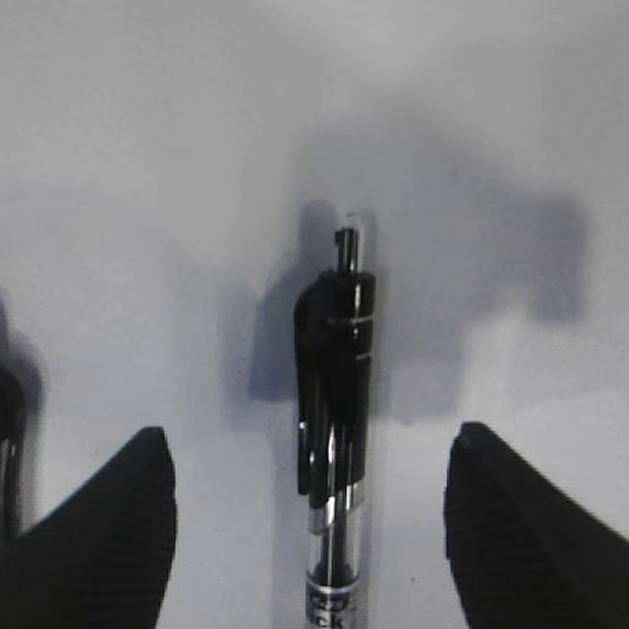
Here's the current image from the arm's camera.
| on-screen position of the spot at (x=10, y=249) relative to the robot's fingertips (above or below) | above |
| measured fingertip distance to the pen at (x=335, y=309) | 1.1 inches |
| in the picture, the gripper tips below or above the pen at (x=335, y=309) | below |
